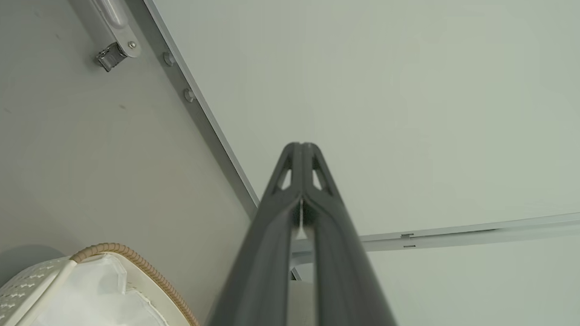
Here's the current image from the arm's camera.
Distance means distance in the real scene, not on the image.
Prompt: How long would a straight line from point 103,147 to point 515,297 be?
Response: approximately 118.4 cm

Prompt: Point 335,152 and point 515,297: which is further from the camera?
Response: point 515,297

Prompt: what is distance of point 462,163 to the camera
Response: approximately 66.2 cm

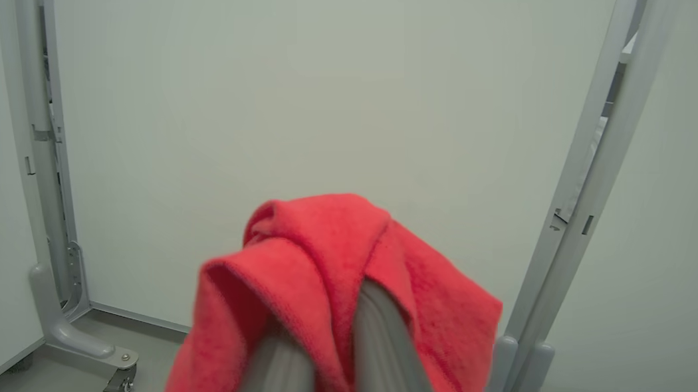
Prompt: How long would a straight line from point 391,88 to point 129,86 be?
Response: approximately 45.4 cm

Prompt: what is distance of point 117,24 to the camera
Response: approximately 50.8 cm

